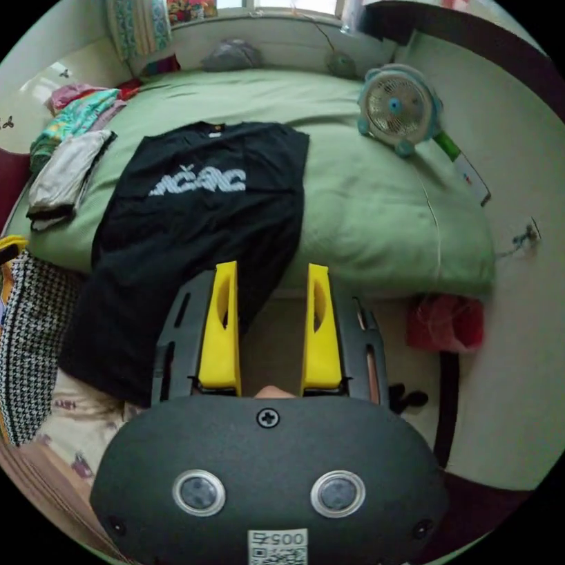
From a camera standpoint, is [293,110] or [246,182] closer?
[246,182]

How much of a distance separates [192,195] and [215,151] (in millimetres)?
150

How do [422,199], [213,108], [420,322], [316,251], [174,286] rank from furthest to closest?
[420,322] > [213,108] > [422,199] > [316,251] > [174,286]

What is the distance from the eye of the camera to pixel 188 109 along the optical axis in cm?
50.1

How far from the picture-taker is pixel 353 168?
0.42 m

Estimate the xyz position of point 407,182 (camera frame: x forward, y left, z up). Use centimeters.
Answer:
(43.2, -35.4, 27.4)

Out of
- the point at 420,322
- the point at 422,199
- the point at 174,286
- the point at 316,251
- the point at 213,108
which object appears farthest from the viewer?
the point at 420,322

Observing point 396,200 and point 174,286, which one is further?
point 396,200

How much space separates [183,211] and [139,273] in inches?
6.07

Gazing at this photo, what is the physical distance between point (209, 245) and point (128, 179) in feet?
1.13

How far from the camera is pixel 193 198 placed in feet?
1.20

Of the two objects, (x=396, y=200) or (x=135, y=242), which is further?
(x=396, y=200)

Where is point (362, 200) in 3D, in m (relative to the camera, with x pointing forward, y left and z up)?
(0.398, -0.187, 0.186)

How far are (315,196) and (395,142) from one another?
40.8 cm

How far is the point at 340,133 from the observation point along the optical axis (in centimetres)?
47.4

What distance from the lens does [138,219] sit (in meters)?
0.34

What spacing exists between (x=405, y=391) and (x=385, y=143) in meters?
1.00

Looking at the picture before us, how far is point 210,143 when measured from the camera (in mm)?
404

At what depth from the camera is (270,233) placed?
0.35m

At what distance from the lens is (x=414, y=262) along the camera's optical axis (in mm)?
376

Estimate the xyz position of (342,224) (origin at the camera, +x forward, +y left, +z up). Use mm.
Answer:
(371, -124, 118)

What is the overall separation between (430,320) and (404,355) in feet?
0.79

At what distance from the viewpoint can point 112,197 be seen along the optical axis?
1.142 ft
